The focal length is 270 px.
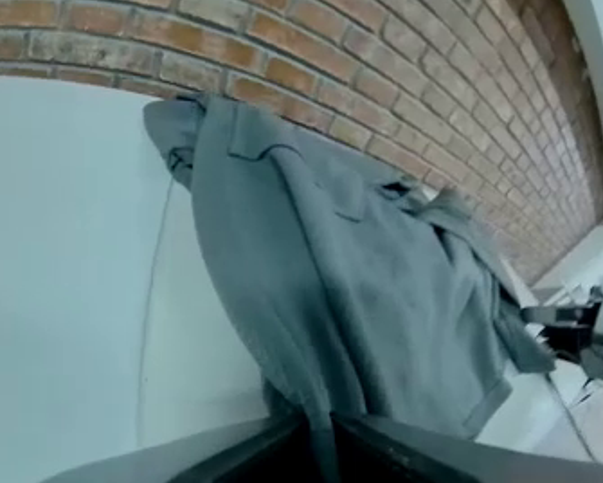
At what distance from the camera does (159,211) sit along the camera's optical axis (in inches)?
7.82

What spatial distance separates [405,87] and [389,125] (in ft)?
0.321

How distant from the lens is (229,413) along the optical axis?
0.111 m

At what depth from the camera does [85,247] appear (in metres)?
0.146

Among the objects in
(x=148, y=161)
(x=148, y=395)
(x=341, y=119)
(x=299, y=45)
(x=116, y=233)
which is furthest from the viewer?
(x=341, y=119)

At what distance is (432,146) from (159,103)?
686 millimetres

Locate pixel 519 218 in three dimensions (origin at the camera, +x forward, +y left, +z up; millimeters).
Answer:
(1135, -1072, 146)

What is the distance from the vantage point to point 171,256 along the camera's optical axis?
0.170 metres

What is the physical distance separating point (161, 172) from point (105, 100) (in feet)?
0.696

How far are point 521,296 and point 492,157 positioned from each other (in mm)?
541

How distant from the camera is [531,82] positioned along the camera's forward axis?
627 millimetres

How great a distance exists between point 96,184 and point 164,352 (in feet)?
0.515

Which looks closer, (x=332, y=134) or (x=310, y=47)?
(x=310, y=47)

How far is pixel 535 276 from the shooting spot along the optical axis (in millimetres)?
1894

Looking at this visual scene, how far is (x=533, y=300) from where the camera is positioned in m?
0.539

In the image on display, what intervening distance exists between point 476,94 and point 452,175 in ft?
0.874

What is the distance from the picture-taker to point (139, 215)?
0.187 m

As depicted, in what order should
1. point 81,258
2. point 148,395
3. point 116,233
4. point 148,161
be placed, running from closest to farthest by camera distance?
point 148,395
point 81,258
point 116,233
point 148,161

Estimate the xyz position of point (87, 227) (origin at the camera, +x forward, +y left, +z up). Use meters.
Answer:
(0.158, 0.143, 0.013)

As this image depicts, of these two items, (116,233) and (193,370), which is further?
(116,233)

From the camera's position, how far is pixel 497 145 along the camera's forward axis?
0.774 m

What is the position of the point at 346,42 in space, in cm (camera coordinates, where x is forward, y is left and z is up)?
(48.9, -8.4, 39.9)

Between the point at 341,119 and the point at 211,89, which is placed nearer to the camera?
the point at 211,89
